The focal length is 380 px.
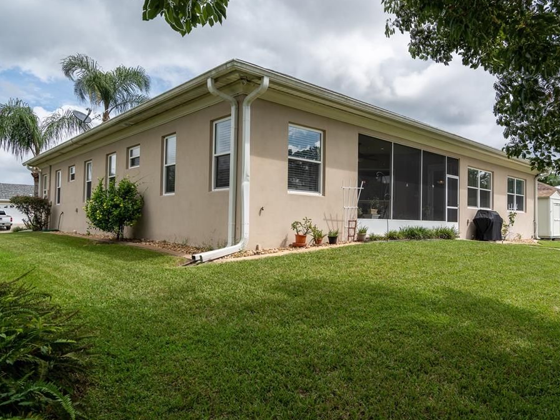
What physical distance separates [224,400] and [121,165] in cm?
1073

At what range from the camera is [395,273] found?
5.80 m

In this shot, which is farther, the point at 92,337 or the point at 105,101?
the point at 105,101

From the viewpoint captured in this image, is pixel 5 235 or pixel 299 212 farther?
pixel 5 235

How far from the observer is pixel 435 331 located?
359 cm

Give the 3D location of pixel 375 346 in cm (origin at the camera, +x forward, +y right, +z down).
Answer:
(326, 82, 117)

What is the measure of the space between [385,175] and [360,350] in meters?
7.70

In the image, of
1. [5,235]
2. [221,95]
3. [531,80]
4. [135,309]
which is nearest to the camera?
[531,80]

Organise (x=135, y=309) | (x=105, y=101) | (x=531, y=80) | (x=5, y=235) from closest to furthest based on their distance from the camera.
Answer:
1. (x=531, y=80)
2. (x=135, y=309)
3. (x=5, y=235)
4. (x=105, y=101)

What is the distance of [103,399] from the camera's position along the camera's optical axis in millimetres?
2539

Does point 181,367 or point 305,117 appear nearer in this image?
point 181,367

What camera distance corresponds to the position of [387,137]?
10.4 m

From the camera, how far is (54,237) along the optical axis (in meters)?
12.5

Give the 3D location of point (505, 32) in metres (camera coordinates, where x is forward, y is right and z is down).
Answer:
(3.46, 2.07, -1.62)

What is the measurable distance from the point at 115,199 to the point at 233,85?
474cm

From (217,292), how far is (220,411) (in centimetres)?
240

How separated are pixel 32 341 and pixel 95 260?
4.88 m

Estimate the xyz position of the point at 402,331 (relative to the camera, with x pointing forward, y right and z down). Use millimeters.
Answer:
(3588, 1153, 1145)

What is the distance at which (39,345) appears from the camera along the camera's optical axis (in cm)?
260

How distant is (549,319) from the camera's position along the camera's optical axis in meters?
4.06

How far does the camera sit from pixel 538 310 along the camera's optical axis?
14.2 ft

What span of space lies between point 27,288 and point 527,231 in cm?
1751

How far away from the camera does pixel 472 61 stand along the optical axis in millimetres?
4326
